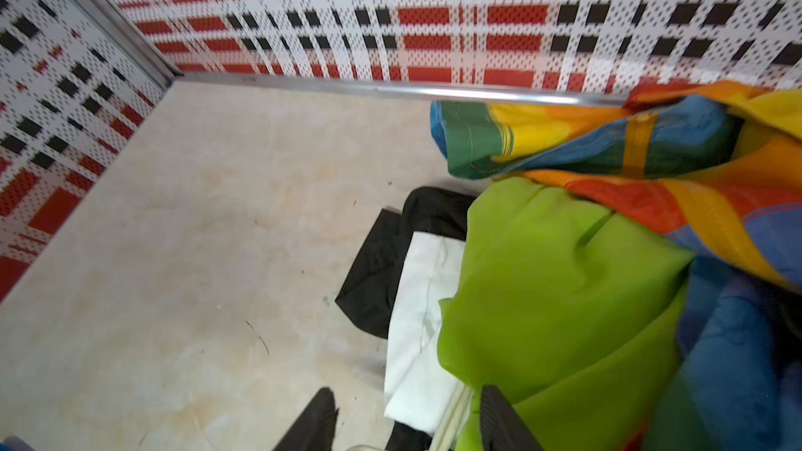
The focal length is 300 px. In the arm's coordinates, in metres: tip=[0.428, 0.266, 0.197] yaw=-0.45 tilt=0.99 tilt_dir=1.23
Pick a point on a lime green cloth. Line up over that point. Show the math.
Lime green cloth: pixel (563, 310)
Where the gripper would land: (438, 411)
Error right in the image ≈ 0.068 m
Error up in the image ≈ 0.038 m
Image right, in the arm's axes = (cos(yaw), sin(yaw)) = (cos(-0.45), sin(-0.45)) = (0.900, -0.435)
Image up, in the arm's axes = (-sin(yaw), cos(yaw)) = (0.435, 0.900)
Move = error right × image right + error up × image up = 0.068 × (0.900, -0.435) + 0.038 × (0.435, 0.900) = (0.078, 0.005) m
New position = tip + move = (0.428, 0.266) + (0.078, 0.005) = (0.506, 0.271) m
Distance to move = √(0.078² + 0.005²) = 0.078 m
Lined up to begin with (within 0.02 m)? 0.078 ≥ 0.02, so no
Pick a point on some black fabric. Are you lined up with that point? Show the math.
Black fabric: pixel (409, 440)
Where the gripper would land: (438, 411)
Error right in the image ≈ -0.023 m
Error up in the image ≈ -0.017 m
Image right, in the arm's axes = (cos(yaw), sin(yaw)) = (cos(-0.45), sin(-0.45)) = (0.900, -0.435)
Image up, in the arm's axes = (-sin(yaw), cos(yaw)) = (0.435, 0.900)
Move = error right × image right + error up × image up = -0.023 × (0.900, -0.435) + (-0.017) × (0.435, 0.900) = (-0.028, -0.005) m
New position = tip + move = (0.428, 0.266) + (-0.028, -0.005) = (0.400, 0.261) m
Distance to move = √((-0.028)² + (-0.005)²) = 0.028 m
Lined up (within 0.02 m)? 0.028 ≥ 0.02, so no
